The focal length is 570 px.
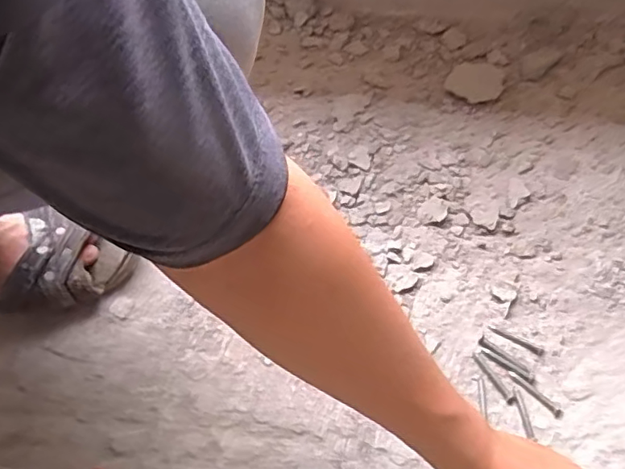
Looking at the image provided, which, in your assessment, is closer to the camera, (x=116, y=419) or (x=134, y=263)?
(x=116, y=419)

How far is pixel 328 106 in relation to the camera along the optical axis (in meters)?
0.651

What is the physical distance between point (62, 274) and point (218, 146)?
37.8 centimetres

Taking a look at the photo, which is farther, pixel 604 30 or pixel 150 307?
pixel 604 30

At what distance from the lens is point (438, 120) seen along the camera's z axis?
618 mm

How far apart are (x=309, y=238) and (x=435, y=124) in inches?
15.54

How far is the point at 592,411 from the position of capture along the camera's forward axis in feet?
1.518

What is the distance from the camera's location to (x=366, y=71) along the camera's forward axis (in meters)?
0.652

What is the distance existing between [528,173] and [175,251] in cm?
43.4

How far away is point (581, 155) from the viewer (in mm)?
573

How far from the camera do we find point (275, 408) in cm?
49.6

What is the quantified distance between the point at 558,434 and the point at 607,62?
0.410 m

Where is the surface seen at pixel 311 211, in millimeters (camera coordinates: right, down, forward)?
(0, -11, 264)

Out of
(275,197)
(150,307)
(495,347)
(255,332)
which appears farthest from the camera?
(150,307)

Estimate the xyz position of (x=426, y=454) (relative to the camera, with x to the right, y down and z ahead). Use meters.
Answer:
(0.074, 0.142, 0.366)

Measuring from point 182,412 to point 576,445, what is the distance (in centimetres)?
33.2

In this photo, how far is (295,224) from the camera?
260 millimetres

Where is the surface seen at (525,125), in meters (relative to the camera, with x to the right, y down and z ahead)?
(0.228, -0.117, 0.599)

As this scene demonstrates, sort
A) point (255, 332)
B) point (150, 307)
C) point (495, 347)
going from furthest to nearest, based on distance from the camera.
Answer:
point (150, 307) → point (495, 347) → point (255, 332)

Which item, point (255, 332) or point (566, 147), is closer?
point (255, 332)

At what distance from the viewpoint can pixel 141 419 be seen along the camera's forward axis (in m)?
0.508

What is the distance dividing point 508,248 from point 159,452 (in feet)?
1.187

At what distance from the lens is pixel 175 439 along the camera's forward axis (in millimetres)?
497
